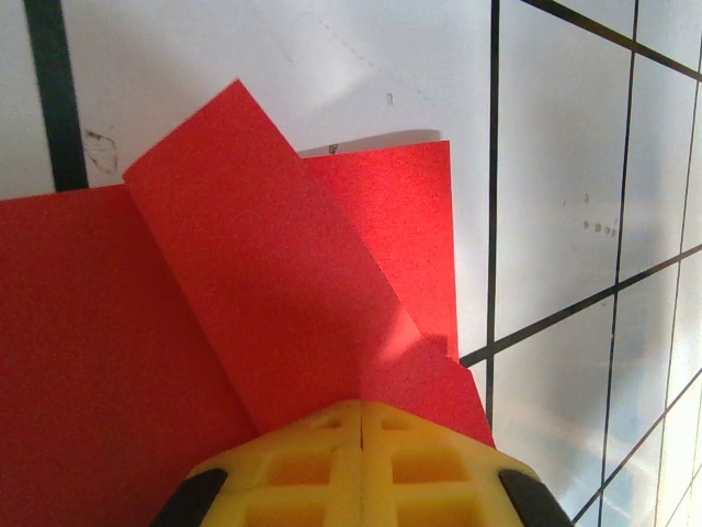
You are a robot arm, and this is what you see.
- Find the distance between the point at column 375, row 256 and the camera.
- 9.2 cm
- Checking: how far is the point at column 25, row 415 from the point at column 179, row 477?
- 2.5 cm
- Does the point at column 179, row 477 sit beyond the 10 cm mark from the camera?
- no
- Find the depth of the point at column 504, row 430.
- 14.0 cm
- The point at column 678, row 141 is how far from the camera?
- 22.5 cm
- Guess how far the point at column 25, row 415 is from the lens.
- 5.5 cm
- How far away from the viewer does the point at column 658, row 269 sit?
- 22.8 cm
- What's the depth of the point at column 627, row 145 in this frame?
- 18.1 cm
